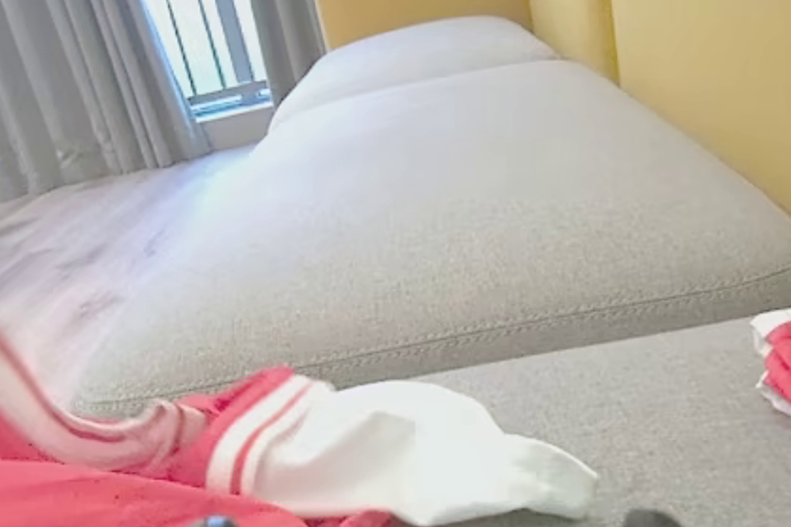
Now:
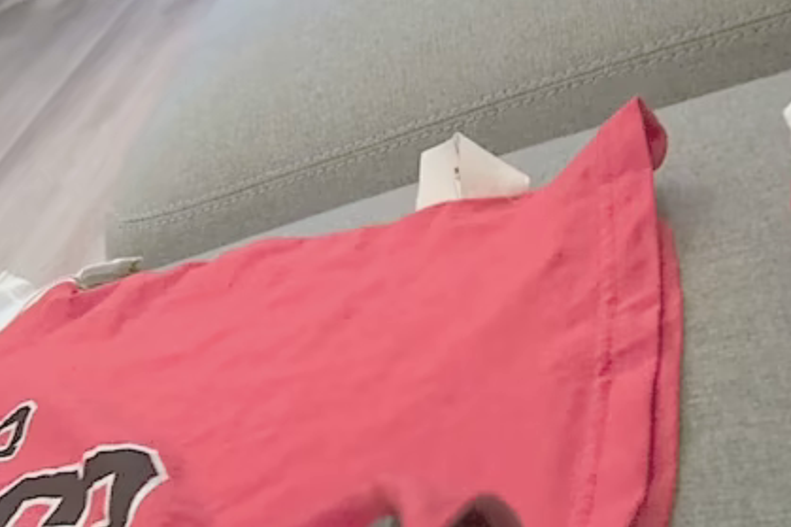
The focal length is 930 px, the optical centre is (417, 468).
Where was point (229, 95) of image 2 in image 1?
[210, 309]
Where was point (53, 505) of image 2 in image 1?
out of view
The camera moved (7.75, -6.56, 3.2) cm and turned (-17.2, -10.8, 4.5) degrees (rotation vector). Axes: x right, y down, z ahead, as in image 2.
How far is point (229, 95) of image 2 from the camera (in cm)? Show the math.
Match in image 1: (210, 309)
Lens distortion: small
With the camera's turn undone = (210, 309) rotated by (17.2, 10.8, -4.5) degrees = (354, 16)
Shift in x = 354 - 229 = 125 px
Pixels from centre = 354 - 417 = -63 px
Depth = (focal length × move right - pixels from centre × move ahead) / shift = (930 × 7.75 - (-63) × 3.2) / 125 = (7207.5 - (-201.6)) / 125 = 7409.1 / 125 = 59.3 cm
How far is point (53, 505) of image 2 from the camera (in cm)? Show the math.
Match in image 1: out of view, so can't triangulate
Depth ≈ 28.4 cm
